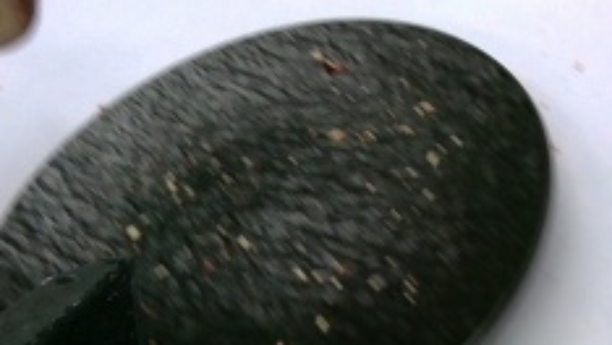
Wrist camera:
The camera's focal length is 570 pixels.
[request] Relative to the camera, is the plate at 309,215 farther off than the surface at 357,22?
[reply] no
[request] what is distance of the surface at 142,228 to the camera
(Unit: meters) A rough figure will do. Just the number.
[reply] 0.23
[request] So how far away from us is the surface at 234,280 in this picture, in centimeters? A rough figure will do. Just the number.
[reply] 19
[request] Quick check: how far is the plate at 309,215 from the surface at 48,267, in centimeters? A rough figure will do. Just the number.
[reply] 10
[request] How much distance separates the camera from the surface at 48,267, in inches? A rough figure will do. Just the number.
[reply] 9
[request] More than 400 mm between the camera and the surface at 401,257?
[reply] no
